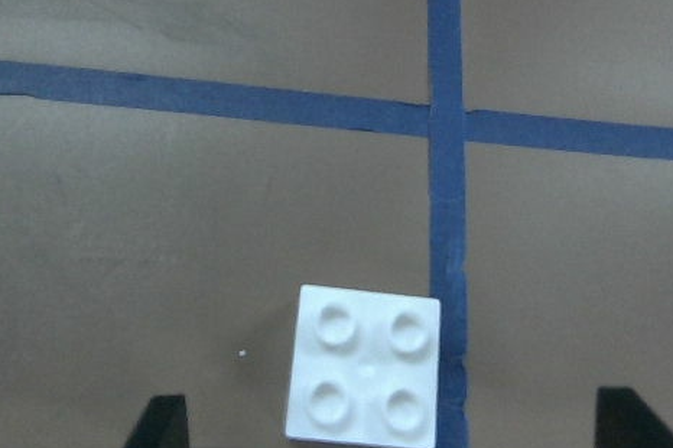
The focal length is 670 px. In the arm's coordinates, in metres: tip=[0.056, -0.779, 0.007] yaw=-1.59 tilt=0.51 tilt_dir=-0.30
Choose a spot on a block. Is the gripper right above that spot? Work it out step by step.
Block: pixel (366, 346)
Where the gripper would land: (387, 408)
Offset right in the picture ≈ -0.008 m
Offset up in the picture ≈ 0.013 m
Picture right, in the arm's axes = (cos(yaw), sin(yaw)) = (cos(-1.59), sin(-1.59)) = (-0.019, -1.000)
Picture up, in the arm's axes = (-sin(yaw), cos(yaw)) = (1.000, -0.019)
Move = offset right * picture right + offset up * picture up = -0.008 * (-0.019, -1.000) + 0.013 * (1.000, -0.019) = (0.013, 0.008) m
Target = tip + move = (0.056, -0.779) + (0.013, 0.008) = (0.069, -0.771) m
Distance to move = sqrt(0.013^2 + 0.008^2) = 0.015 m
Lined up (within 0.02 m)? 0.015 < 0.02, so yes
